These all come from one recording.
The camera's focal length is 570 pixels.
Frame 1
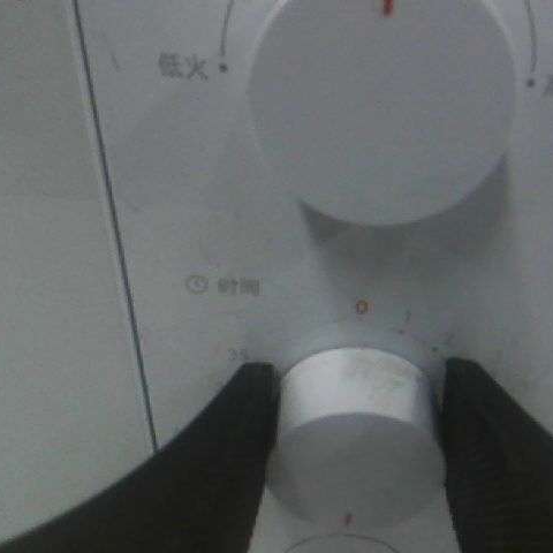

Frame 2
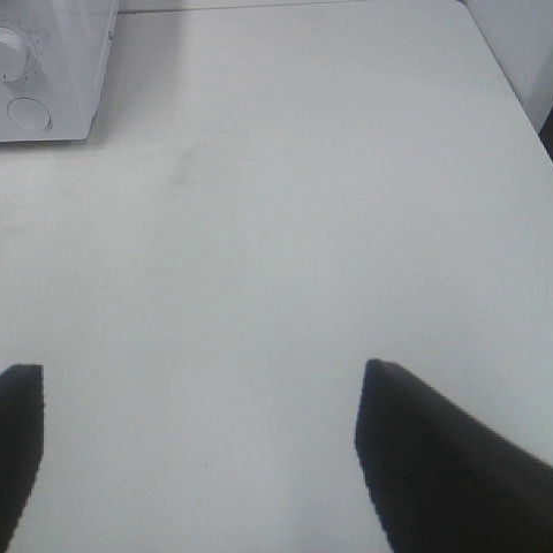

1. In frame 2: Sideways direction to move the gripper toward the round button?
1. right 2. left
2
